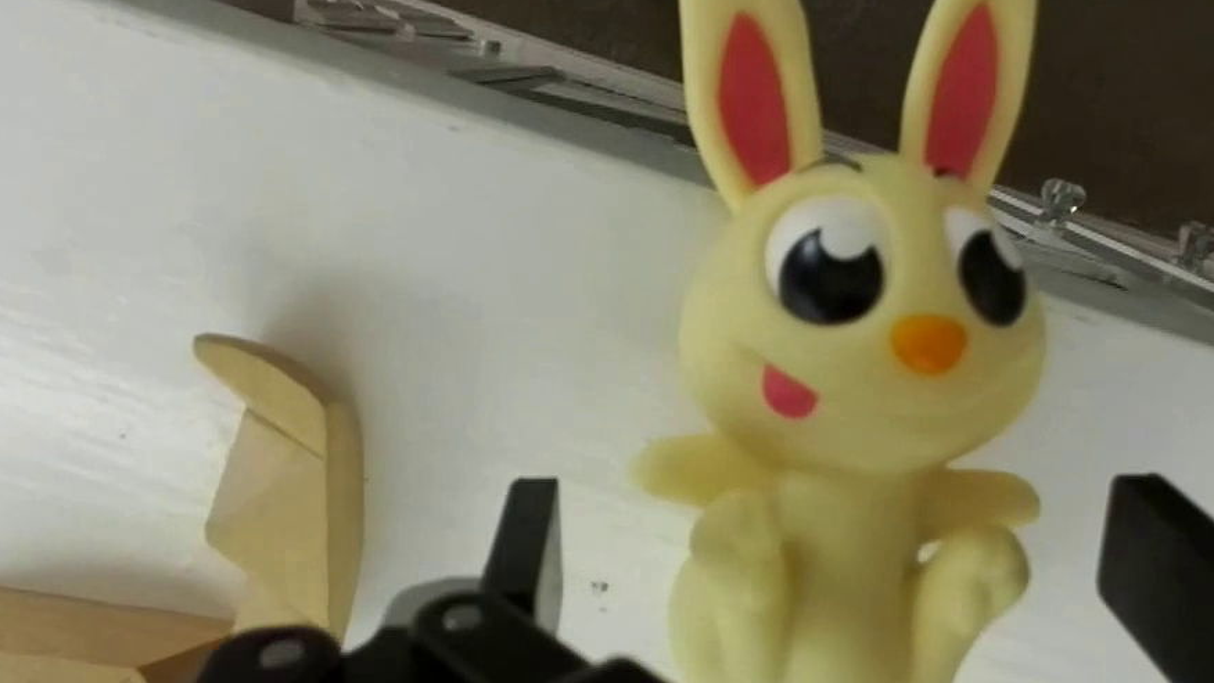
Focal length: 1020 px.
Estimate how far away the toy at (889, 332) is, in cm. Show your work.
Real size ≈ 5.4 cm
Edges: (680, 322), (1047, 341)
Size in pixels = sqrt((1047 - 680)^2 + (341 - 322)^2) = 367 px
Distance = focal length * real size / size in pixels = 1020 * 5.4 / 367 = 15.0 cm
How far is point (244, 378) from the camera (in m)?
0.175
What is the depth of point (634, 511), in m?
0.201
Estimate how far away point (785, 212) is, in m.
0.147
